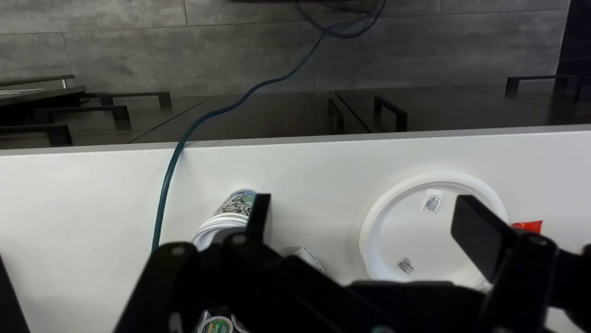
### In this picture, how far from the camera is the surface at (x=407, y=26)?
The surface at (x=407, y=26) is at a depth of 1263 millimetres.

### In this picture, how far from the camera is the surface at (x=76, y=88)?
The surface at (x=76, y=88) is at a depth of 1197 millimetres.

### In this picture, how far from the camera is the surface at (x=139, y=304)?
The surface at (x=139, y=304) is at a depth of 86 millimetres.

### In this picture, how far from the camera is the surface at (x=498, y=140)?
The surface at (x=498, y=140) is at a depth of 491 millimetres.

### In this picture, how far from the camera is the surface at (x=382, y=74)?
The surface at (x=382, y=74) is at a depth of 1324 millimetres.

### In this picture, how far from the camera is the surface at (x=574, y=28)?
The surface at (x=574, y=28) is at a depth of 1272 millimetres.

